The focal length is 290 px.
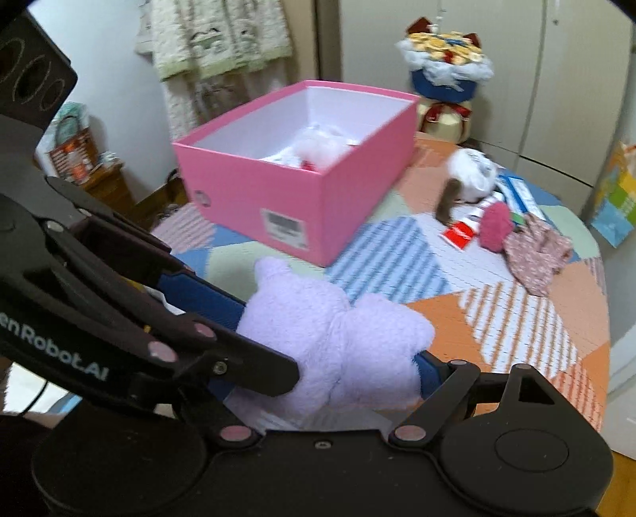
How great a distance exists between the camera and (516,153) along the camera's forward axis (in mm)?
829

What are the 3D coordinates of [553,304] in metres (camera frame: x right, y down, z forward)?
(0.258, 0.027, 0.254)

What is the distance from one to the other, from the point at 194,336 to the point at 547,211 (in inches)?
20.13

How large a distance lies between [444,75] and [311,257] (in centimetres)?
64.5

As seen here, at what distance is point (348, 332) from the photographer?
123 millimetres

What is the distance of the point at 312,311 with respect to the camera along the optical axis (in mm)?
126

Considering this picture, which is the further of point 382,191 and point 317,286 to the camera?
point 382,191

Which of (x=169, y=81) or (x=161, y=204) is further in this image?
(x=161, y=204)

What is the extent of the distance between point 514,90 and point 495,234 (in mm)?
825

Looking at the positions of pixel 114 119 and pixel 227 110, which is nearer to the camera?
pixel 114 119

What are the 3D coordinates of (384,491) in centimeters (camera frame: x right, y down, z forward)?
(1.1, 3.6, 4.0)

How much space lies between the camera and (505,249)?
11.16 inches

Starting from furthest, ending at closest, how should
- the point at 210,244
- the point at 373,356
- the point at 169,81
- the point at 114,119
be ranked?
1. the point at 114,119
2. the point at 169,81
3. the point at 210,244
4. the point at 373,356

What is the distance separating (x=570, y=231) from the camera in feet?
1.12

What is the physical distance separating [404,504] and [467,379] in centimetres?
5.6

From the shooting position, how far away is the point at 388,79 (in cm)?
86.3

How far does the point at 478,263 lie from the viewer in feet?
0.97

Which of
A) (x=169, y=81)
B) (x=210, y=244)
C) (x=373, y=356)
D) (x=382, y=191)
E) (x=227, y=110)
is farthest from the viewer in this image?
(x=227, y=110)

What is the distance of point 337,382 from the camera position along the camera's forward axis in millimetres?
120

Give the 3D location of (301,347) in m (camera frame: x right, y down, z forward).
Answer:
(-0.008, 0.027, 0.117)

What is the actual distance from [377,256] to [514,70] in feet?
3.02

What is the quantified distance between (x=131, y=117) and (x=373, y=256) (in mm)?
1560

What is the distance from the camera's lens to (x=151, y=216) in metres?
1.47
